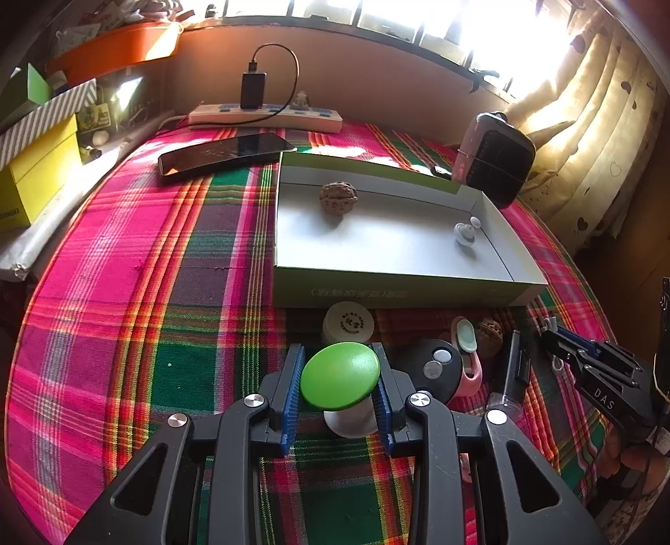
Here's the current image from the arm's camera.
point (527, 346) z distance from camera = 0.151 m
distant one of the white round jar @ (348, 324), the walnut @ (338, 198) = the walnut
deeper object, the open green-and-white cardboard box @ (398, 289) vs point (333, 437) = the open green-and-white cardboard box @ (398, 289)
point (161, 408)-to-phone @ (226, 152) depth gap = 0.144 m
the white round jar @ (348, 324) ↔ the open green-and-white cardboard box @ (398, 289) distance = 0.039 m
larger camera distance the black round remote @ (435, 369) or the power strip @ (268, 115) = the power strip
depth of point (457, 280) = 0.151 m
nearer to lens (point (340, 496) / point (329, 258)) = point (340, 496)
